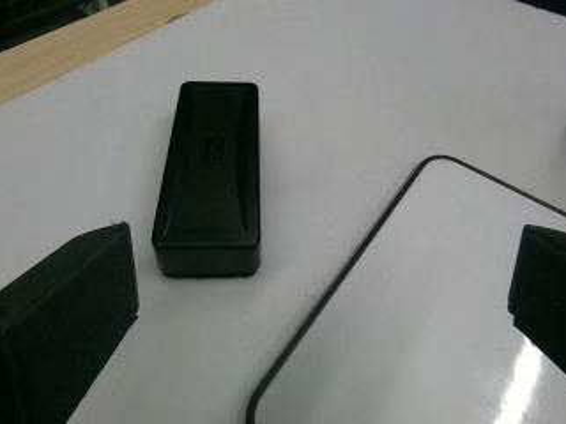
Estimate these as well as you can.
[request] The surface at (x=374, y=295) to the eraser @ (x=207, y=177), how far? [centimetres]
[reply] It's about 10.3 cm.
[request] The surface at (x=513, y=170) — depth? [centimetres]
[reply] 25.4 cm, roughly.
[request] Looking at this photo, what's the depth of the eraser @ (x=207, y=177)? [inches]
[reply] The camera is 7.8 in from the eraser @ (x=207, y=177).
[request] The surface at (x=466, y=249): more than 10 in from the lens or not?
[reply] no
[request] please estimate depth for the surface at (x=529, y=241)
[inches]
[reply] Roughly 3.1 in from the viewpoint.
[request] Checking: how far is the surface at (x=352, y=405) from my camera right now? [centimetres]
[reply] Around 16.0 cm.
